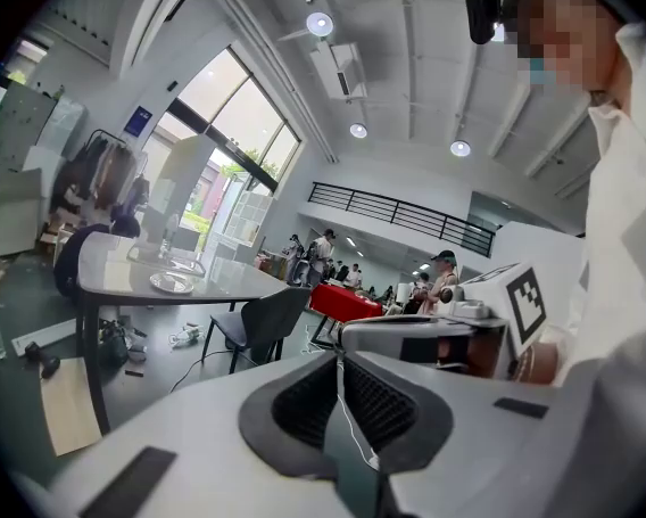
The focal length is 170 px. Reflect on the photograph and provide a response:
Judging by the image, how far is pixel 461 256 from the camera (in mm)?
3759

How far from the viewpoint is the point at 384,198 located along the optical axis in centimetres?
497.4

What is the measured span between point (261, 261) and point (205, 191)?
89.42 inches

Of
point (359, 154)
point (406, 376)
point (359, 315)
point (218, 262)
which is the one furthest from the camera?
point (359, 154)

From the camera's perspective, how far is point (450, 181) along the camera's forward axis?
14.211 ft

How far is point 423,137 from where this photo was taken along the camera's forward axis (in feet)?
14.657

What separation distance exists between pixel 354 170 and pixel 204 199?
15.489 ft

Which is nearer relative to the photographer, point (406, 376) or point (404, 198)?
point (406, 376)

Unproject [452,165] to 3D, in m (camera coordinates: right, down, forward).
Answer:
(4.183, -3.139, 4.357)

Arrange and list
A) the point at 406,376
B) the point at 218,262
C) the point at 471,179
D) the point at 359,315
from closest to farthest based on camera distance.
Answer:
the point at 406,376 < the point at 218,262 < the point at 359,315 < the point at 471,179

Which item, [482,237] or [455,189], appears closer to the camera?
[482,237]

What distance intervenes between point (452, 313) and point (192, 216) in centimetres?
494.7

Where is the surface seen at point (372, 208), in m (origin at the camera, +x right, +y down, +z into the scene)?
(1.521, -1.569, 5.071)

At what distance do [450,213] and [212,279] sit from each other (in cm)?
569.7

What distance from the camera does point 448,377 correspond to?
5.6 centimetres

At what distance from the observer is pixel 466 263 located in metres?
3.665

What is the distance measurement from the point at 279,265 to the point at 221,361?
394.5cm

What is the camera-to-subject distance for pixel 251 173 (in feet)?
13.597

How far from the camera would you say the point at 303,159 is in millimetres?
5134

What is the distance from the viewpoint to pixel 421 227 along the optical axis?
4462 mm

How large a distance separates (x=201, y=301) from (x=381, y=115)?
6.493m

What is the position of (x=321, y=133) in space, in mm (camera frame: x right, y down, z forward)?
(-113, -3973, 4767)

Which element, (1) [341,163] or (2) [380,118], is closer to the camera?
(2) [380,118]
